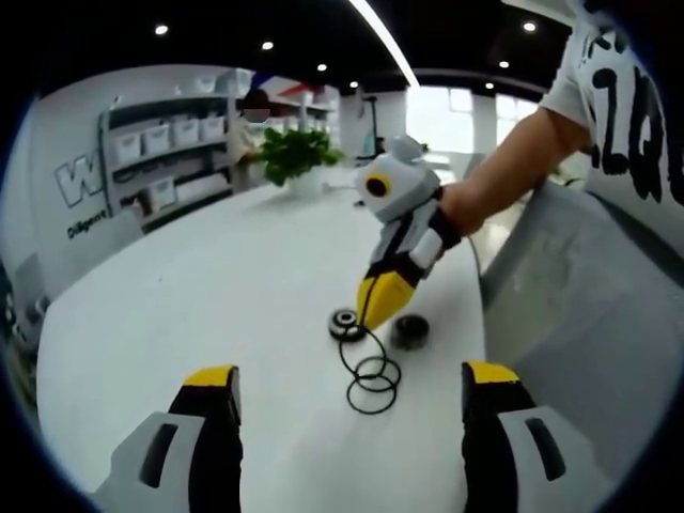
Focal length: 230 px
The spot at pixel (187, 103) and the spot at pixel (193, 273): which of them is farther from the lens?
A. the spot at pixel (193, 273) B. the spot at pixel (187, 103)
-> B. the spot at pixel (187, 103)
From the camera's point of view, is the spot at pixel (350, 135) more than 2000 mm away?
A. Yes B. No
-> A. Yes
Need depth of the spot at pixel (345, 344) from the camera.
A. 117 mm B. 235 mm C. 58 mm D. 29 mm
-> B. 235 mm
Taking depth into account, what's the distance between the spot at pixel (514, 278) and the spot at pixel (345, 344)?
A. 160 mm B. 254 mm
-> B. 254 mm
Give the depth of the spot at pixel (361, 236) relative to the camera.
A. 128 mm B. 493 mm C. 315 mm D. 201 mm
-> B. 493 mm
